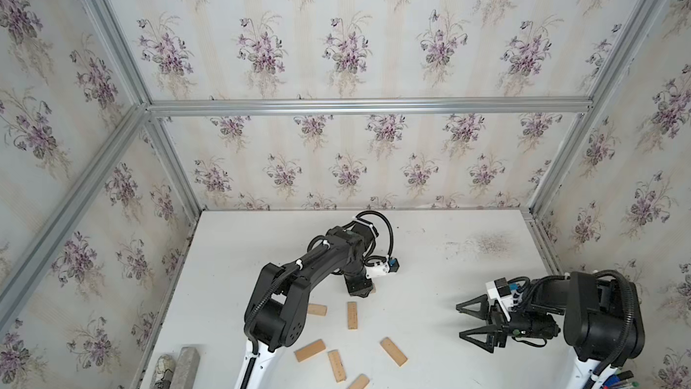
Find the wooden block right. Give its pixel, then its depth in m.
(392, 349), 0.913 m
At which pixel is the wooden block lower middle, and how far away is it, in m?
(338, 370), 0.873 m
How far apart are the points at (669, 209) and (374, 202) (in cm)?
78.4
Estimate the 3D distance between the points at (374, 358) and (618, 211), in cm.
72.5
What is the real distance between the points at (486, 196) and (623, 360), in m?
0.788
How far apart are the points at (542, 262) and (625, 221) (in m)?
0.255
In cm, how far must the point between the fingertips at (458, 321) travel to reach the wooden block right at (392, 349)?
18.5
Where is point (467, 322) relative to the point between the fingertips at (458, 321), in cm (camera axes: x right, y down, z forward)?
6.1, 3.0, 12.2
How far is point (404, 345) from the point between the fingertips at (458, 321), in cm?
16.1
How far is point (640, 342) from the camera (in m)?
0.534
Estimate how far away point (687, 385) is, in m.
0.738
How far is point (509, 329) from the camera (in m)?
0.785
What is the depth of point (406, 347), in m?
0.918
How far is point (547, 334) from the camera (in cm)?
79.2
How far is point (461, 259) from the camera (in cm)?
110.7
